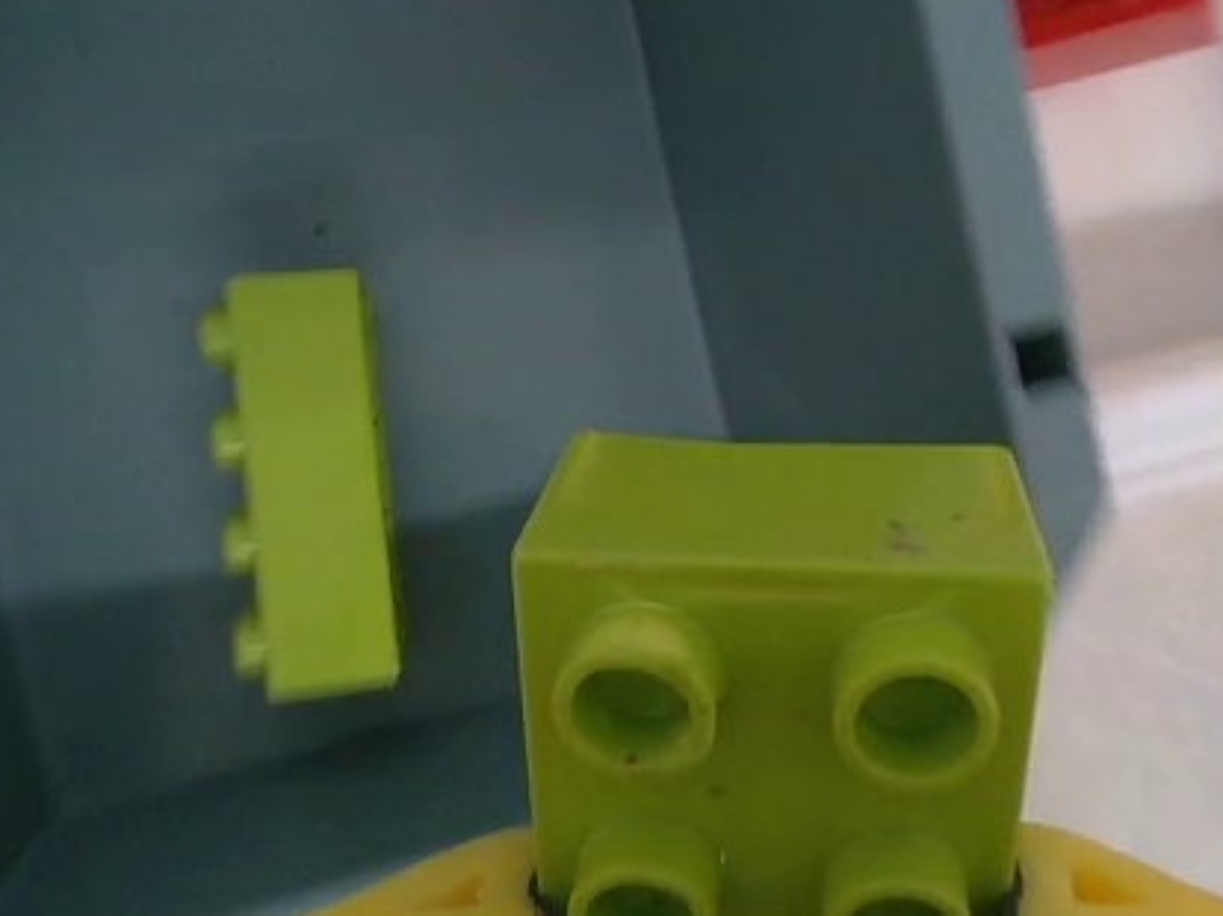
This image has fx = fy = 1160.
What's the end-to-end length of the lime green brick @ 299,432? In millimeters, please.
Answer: 64
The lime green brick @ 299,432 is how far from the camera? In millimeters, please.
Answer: 173
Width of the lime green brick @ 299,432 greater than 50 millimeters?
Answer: No
